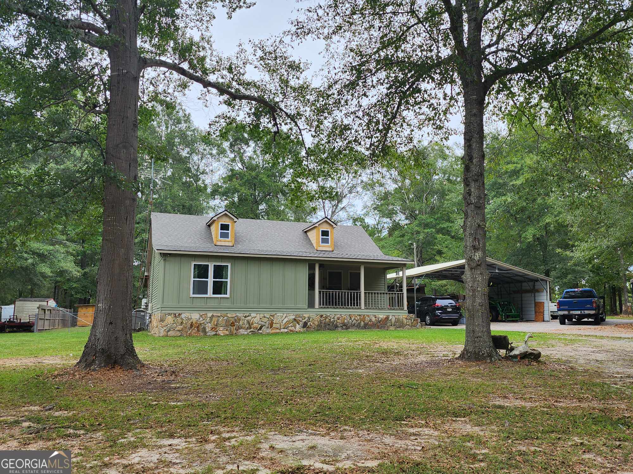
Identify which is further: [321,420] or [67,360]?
[67,360]

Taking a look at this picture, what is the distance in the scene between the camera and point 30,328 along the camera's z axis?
22859 millimetres

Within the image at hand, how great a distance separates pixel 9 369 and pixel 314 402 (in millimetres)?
6264

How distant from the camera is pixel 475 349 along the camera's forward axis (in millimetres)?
8203

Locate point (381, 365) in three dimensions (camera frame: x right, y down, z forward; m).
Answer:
(1.21, 2.39, 8.31)

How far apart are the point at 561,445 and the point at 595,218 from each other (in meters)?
18.9

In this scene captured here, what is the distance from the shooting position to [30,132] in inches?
285

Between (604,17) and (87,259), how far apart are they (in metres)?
37.6

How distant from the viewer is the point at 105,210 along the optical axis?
7750 millimetres

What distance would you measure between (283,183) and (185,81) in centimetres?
2202

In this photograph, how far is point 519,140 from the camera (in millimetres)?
11711

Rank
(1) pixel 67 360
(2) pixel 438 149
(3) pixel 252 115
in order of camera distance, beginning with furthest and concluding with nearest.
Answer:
(2) pixel 438 149, (3) pixel 252 115, (1) pixel 67 360

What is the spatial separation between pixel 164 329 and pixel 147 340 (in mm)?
2126

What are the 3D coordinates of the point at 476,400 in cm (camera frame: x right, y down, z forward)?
(186, 190, 519)

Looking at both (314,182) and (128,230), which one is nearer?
(128,230)

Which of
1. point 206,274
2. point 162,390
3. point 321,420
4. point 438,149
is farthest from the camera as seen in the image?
point 438,149

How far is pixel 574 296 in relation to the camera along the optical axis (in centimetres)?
2184

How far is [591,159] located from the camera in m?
9.59

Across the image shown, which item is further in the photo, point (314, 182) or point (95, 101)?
point (314, 182)

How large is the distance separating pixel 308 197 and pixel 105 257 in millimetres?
5652

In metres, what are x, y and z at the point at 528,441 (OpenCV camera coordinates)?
(1.72, 1.66, 3.63)

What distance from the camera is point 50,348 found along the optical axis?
12.2 m

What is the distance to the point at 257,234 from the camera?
21094 millimetres
